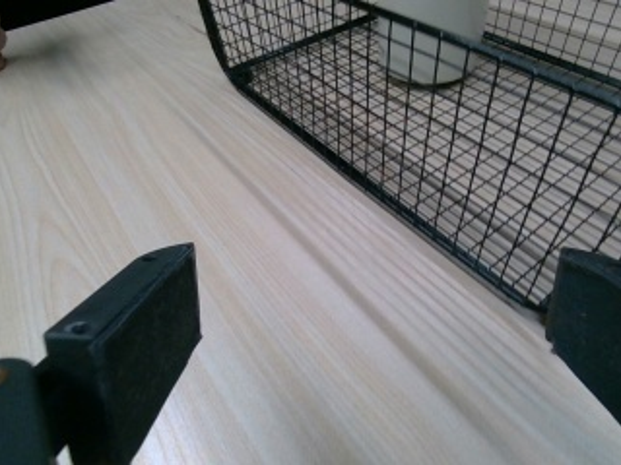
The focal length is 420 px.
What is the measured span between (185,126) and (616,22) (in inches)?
15.03

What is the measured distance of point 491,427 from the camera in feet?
0.510

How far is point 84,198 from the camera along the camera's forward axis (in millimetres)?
273

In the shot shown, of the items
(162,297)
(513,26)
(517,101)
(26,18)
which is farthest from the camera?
(26,18)

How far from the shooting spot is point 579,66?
30.9 centimetres

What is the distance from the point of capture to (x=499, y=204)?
0.228 metres

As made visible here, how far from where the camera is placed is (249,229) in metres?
0.239

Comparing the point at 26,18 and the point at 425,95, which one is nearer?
the point at 425,95

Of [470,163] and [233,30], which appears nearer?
[470,163]

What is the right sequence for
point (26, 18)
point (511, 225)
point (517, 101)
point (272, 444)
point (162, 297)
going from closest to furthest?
point (162, 297)
point (272, 444)
point (511, 225)
point (517, 101)
point (26, 18)

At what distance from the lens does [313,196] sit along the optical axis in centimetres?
25.1

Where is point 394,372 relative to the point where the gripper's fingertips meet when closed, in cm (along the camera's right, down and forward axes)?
(2.1, 5.0, 6.2)

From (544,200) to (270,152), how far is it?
0.171 m

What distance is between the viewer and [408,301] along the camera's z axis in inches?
7.73

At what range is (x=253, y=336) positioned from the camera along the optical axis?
19.4cm

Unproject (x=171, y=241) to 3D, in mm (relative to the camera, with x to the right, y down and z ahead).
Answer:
(-78, 5, 240)

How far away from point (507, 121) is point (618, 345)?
240 millimetres

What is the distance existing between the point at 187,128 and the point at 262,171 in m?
0.083

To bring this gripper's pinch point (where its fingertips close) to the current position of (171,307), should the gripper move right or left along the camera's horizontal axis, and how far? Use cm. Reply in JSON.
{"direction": "left", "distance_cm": 4.1}

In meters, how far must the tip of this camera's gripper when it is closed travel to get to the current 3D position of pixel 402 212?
0.121

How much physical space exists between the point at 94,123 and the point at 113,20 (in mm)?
218

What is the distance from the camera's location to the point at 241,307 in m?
0.205

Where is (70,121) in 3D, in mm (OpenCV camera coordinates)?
(-189, -88, 341)

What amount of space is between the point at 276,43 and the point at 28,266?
279mm

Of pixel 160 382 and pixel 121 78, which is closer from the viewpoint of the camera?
pixel 160 382

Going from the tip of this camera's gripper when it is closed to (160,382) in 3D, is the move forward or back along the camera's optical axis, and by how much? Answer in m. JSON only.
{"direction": "back", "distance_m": 0.032}

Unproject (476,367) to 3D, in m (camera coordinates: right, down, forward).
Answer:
(0.069, 0.056, 0.171)
